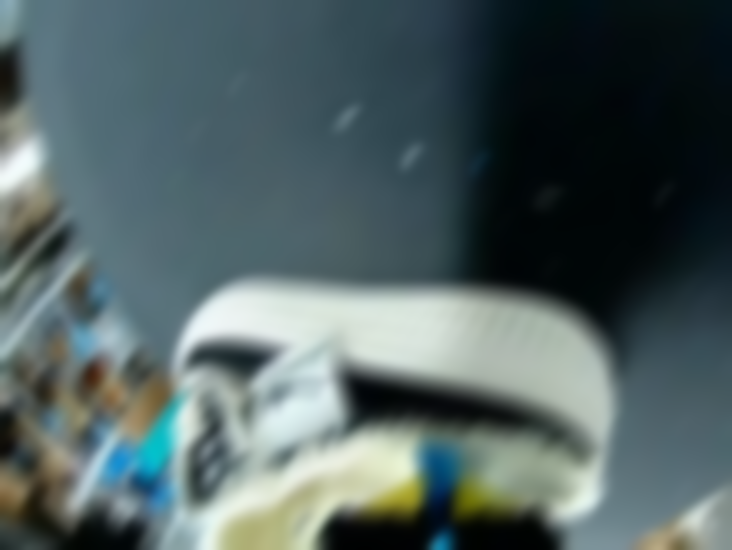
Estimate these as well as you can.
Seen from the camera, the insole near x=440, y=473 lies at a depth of 8 centimeters.
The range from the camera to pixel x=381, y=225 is 12 centimeters.
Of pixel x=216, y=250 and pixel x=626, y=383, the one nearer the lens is pixel x=626, y=383.
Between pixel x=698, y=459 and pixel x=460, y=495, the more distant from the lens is pixel x=698, y=459.
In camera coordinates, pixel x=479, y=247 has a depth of 11 centimeters.
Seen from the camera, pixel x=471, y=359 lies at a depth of 9 centimeters.
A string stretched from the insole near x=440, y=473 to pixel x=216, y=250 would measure 16 centimeters.
